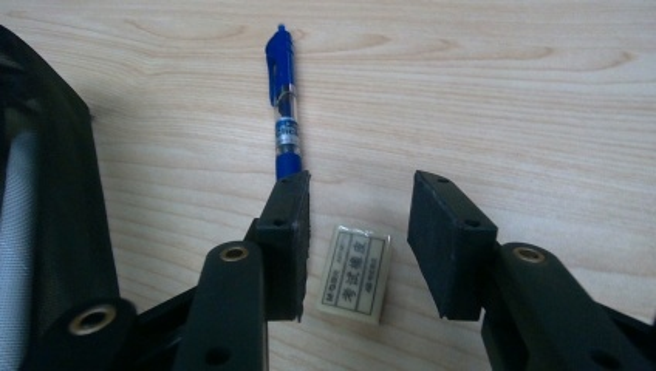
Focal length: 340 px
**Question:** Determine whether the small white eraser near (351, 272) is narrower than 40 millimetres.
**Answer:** yes

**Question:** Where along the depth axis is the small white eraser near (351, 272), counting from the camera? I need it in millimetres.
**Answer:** about 120 millimetres

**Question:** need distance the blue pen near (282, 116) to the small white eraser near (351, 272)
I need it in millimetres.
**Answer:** about 83 millimetres

